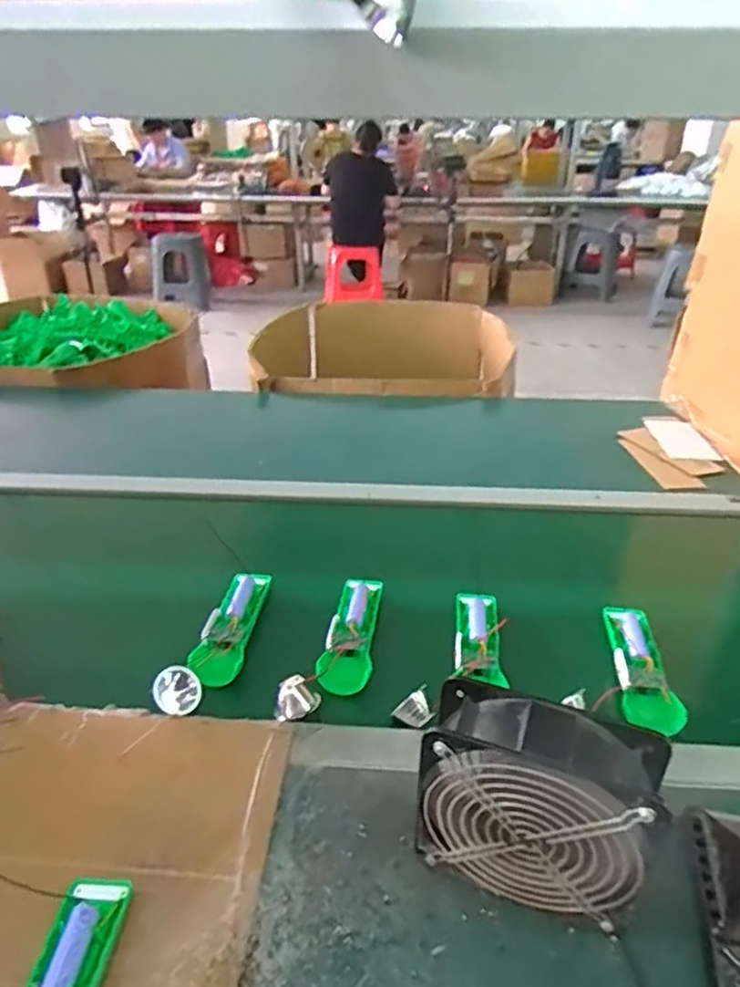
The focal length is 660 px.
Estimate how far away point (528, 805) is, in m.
0.423
